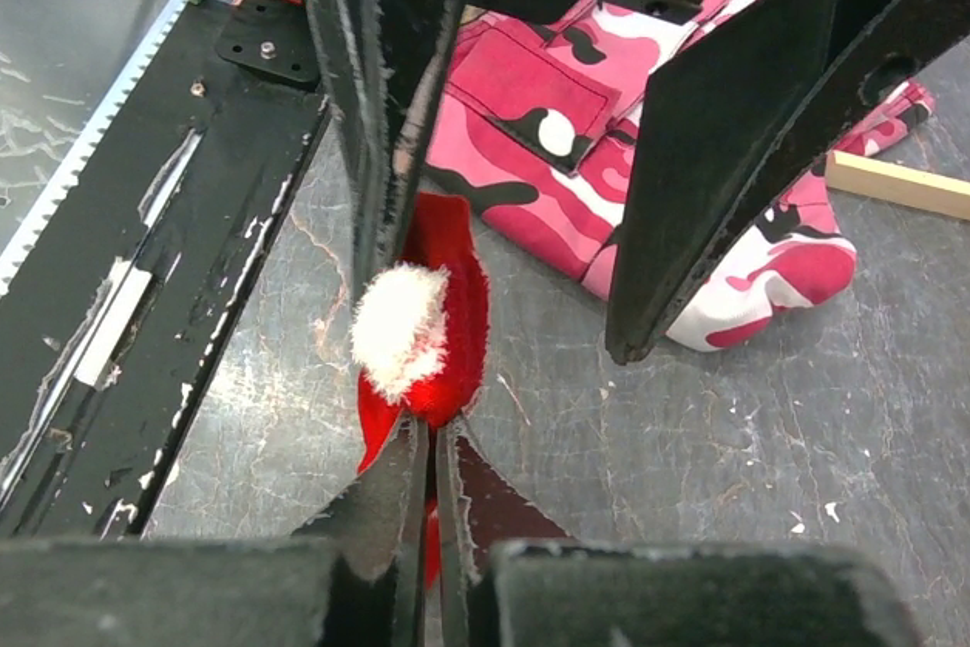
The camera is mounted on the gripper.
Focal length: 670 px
how far left-right is the pink camouflage cloth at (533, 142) relative to the hand
[cm] No need to be exact.
Approximately 6 centimeters to the right.
Quick check: fingertips to the pink camouflage cloth, along the approach axis, how far (cm)? No need to be exact.
The pink camouflage cloth: 27 centimeters.
